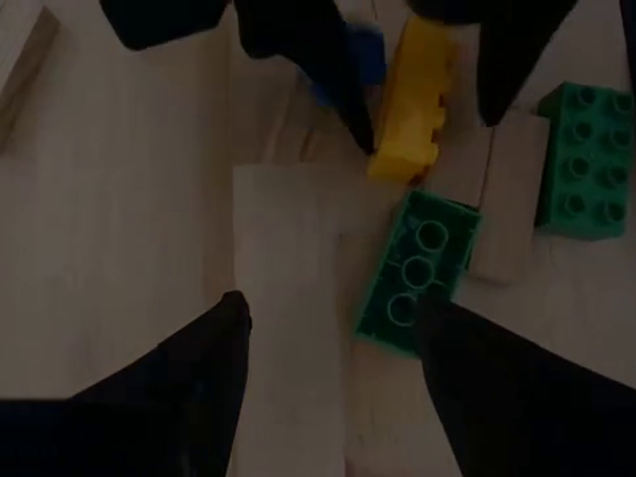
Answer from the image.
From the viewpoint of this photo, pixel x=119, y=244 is 192 mm away.
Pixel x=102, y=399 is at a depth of 55 mm.
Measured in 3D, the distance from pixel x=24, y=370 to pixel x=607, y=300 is 261 mm.
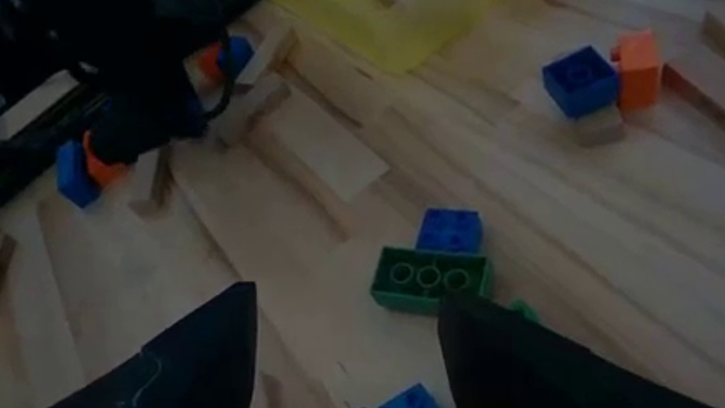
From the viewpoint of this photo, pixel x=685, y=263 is 300 mm away.
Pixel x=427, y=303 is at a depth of 310 mm.
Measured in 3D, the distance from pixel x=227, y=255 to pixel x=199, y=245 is 32 mm.
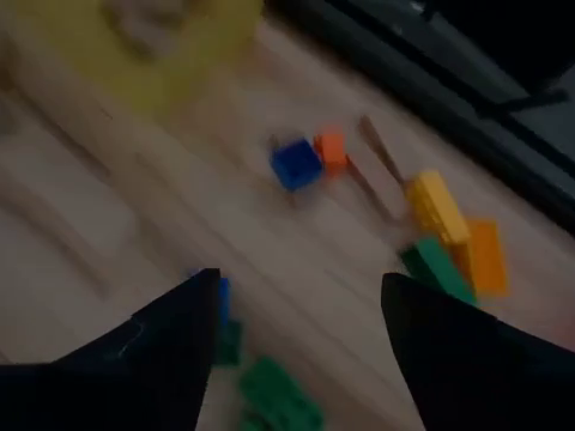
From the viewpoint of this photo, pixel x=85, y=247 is 296 mm away.
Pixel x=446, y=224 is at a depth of 324 mm.
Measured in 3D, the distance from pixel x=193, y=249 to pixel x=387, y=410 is 194 mm.
